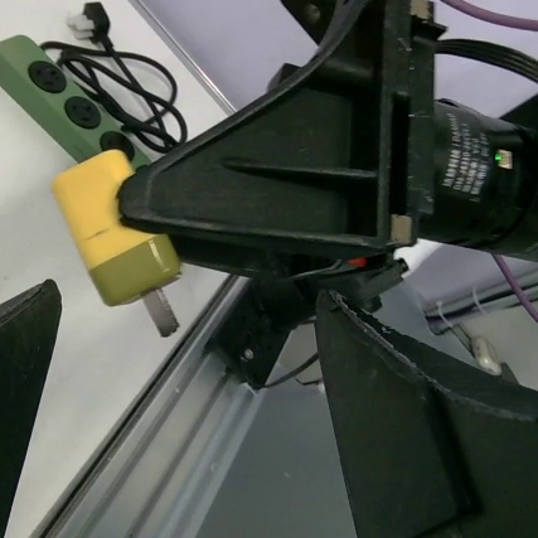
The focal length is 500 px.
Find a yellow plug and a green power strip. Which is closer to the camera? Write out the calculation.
Yellow plug: pixel (130, 262), depth ≈ 14.5 cm
Green power strip: pixel (77, 122), depth ≈ 44.8 cm
Compare the depths: 14.5 < 44.8
Answer: yellow plug
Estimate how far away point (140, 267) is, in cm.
14.5
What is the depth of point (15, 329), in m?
0.117
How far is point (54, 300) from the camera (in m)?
0.148
